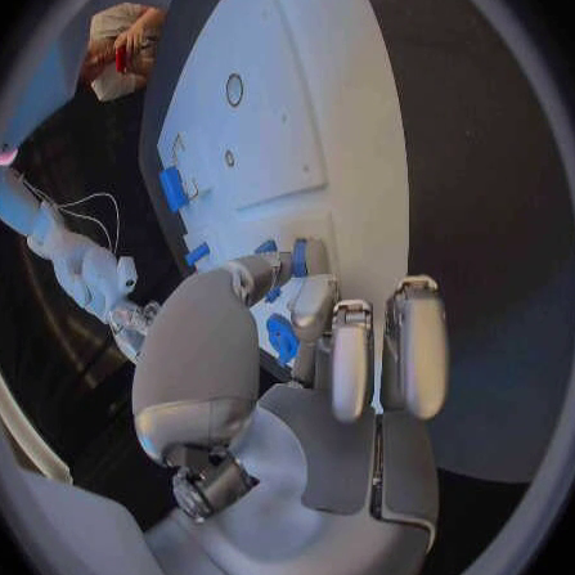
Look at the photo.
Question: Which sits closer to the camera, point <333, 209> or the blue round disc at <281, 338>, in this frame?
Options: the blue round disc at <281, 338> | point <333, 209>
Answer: point <333, 209>

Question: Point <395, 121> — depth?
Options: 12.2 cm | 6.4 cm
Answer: 6.4 cm

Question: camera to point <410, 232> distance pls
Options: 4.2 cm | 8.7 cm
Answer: 8.7 cm

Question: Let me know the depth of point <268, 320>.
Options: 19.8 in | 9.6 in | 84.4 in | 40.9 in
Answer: 9.6 in

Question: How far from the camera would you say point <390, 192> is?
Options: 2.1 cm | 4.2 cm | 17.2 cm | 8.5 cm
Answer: 8.5 cm

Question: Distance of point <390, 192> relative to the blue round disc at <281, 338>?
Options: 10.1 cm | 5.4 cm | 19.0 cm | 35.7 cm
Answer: 19.0 cm

